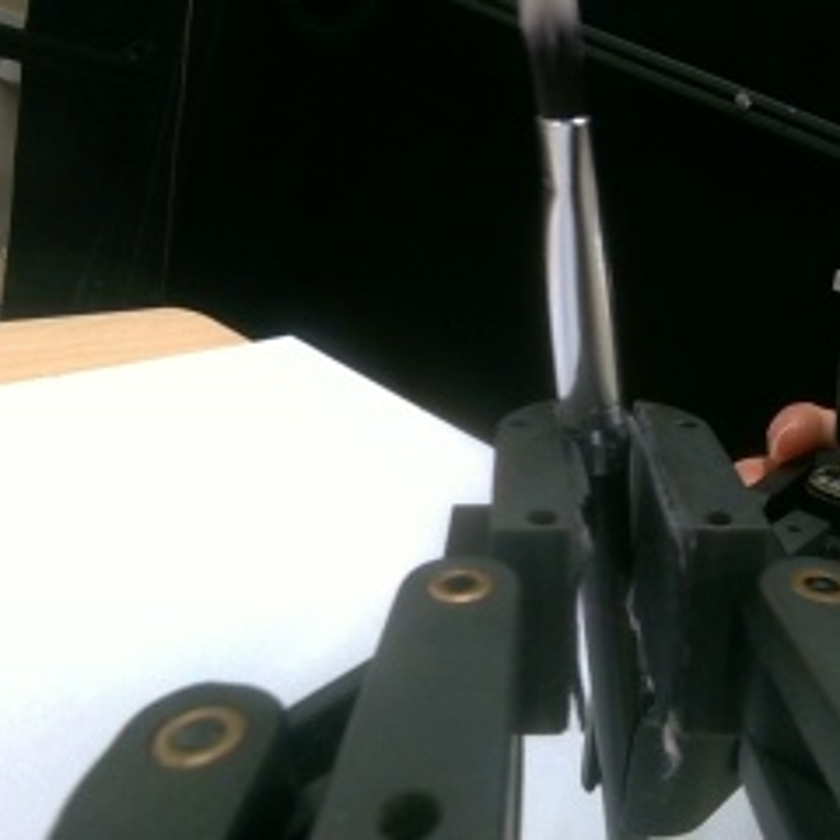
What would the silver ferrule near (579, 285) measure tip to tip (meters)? 0.039 m
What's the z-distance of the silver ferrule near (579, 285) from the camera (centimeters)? 9.2 cm
